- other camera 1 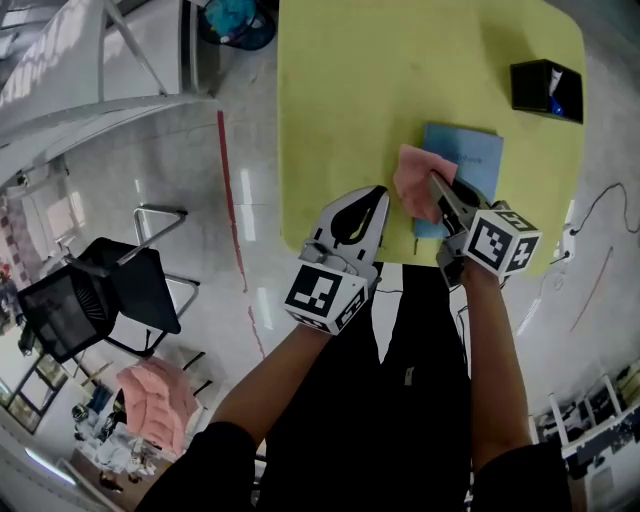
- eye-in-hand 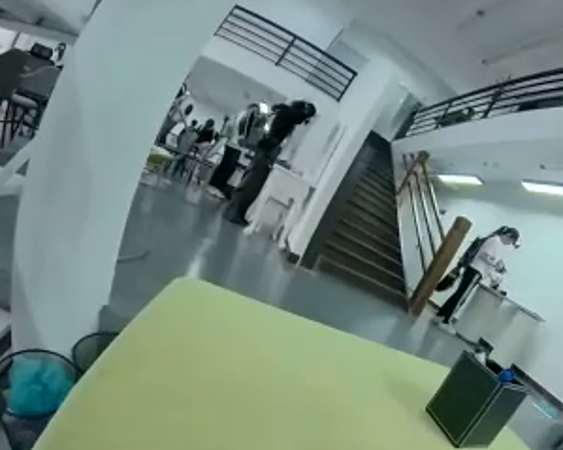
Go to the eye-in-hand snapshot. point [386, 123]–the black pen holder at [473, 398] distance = 6.57 m.
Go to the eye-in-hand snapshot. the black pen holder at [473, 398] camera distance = 0.26 m.
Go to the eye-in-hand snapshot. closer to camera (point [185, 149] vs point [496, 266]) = Point [496, 266].
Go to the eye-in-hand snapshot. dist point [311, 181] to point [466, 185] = 3.11 m.
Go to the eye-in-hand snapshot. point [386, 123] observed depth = 6.05 m.
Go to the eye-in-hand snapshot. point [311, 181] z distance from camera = 3.27 m.
